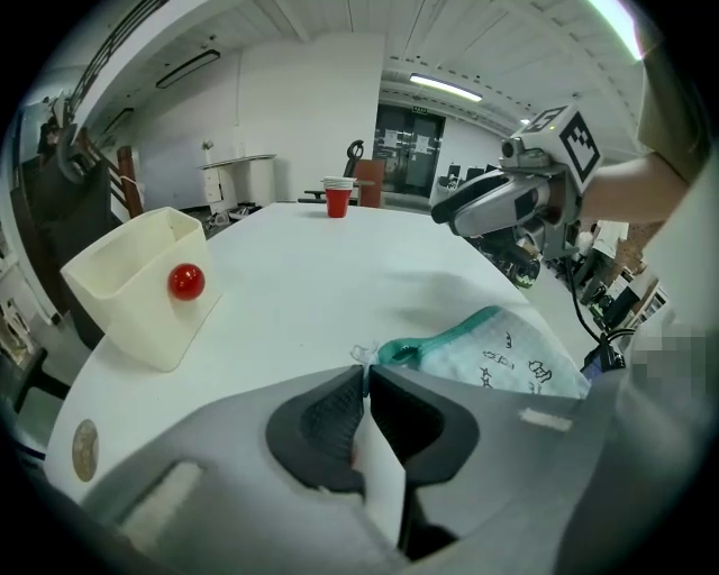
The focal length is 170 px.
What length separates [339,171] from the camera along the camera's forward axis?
6.568 ft

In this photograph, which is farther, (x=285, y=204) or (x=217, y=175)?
(x=217, y=175)

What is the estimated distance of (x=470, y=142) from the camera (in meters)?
3.210

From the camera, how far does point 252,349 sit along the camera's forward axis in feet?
0.401

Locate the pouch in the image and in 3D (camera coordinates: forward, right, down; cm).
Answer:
(479,347), at (12.0, 9.8, 5.4)

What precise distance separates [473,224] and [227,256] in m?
0.336

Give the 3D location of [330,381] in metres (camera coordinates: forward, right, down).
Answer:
(0.082, -0.016, 0.053)

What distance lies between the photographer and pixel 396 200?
4270 mm

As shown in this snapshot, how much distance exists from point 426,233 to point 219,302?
16.97 inches

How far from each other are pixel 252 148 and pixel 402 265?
2.818 metres

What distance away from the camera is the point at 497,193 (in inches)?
4.22

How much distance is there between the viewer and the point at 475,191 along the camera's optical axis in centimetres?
16.4

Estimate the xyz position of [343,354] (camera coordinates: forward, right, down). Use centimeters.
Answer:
(13.0, -1.5, 5.8)

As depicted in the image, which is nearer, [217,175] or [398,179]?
[217,175]

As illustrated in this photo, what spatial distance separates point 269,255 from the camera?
24.7cm

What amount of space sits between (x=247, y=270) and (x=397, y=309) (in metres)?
0.205

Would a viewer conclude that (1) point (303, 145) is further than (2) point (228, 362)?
Yes

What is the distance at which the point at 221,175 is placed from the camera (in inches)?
62.92
